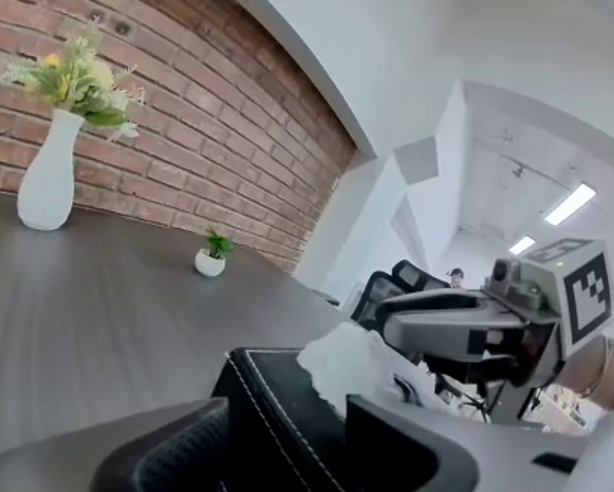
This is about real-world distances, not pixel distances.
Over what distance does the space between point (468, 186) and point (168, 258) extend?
15.122 ft

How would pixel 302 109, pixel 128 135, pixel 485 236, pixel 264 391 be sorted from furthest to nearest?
1. pixel 485 236
2. pixel 302 109
3. pixel 128 135
4. pixel 264 391

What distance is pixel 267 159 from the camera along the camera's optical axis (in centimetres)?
83.4

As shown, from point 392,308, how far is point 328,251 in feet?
3.251

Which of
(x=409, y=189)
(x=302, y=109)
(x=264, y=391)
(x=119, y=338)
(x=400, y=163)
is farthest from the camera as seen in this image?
(x=409, y=189)

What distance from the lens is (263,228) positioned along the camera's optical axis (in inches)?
37.75

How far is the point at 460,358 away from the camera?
0.135m

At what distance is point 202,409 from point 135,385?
146 millimetres

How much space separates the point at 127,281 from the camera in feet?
0.908

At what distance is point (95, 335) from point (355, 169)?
1.230 meters

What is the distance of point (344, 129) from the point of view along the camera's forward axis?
1.076 meters

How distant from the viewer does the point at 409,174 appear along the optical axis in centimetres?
132.1

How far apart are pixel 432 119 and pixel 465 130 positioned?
6.103 feet

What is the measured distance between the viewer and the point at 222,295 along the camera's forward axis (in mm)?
400

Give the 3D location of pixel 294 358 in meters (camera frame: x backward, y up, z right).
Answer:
(-0.139, -0.075, -0.008)

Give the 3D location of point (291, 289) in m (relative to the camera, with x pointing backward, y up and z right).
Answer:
(-0.676, -0.130, -0.045)

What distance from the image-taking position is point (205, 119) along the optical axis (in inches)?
23.98

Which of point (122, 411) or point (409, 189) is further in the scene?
point (409, 189)

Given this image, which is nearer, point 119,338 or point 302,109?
point 119,338

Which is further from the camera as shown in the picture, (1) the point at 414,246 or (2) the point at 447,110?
(1) the point at 414,246

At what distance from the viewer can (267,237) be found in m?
1.001

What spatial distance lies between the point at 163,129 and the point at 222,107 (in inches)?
7.44

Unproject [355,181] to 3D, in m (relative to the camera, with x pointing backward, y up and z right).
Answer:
(-1.178, 0.335, 0.249)
